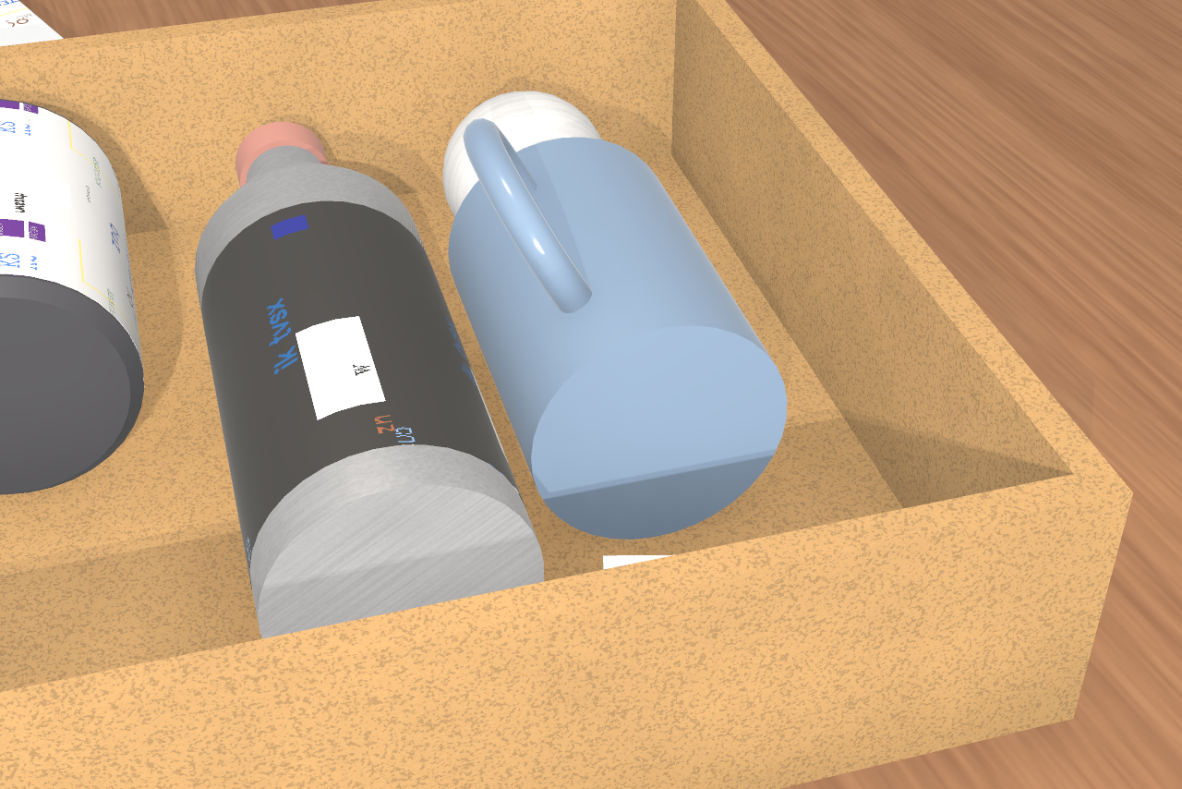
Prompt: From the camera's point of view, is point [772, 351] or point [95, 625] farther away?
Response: point [772, 351]

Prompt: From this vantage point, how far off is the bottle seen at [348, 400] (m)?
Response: 0.401

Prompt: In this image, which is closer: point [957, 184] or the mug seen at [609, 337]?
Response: mug seen at [609, 337]

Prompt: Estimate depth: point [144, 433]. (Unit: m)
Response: 0.499

